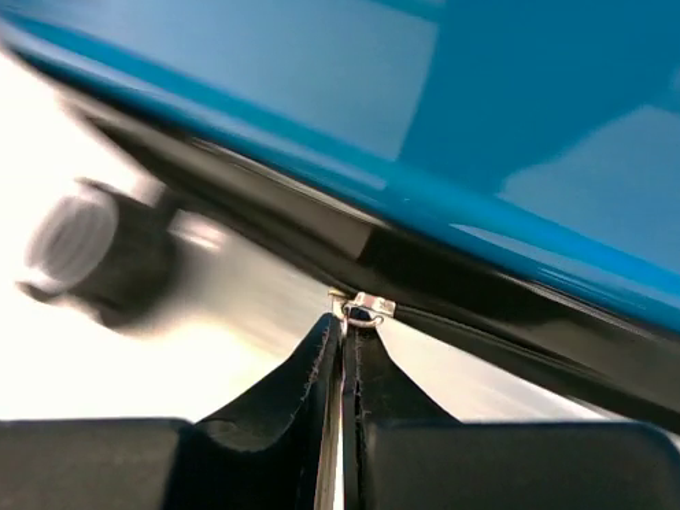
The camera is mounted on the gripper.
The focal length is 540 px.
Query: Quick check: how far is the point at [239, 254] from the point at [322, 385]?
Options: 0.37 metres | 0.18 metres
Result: 0.18 metres
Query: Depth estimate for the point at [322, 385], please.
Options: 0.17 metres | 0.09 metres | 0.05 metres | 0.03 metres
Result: 0.09 metres
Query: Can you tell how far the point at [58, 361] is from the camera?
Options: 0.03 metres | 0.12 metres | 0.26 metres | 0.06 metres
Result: 0.26 metres
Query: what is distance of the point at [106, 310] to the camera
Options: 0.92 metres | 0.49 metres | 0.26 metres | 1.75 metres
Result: 0.26 metres
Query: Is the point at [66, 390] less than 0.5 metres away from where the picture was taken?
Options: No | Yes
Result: Yes
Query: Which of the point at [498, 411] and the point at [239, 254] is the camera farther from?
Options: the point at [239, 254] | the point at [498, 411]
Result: the point at [239, 254]
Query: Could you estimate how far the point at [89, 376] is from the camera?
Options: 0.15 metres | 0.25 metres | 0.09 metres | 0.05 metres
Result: 0.25 metres
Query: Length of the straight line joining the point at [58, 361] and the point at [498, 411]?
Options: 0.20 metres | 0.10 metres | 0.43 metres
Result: 0.20 metres
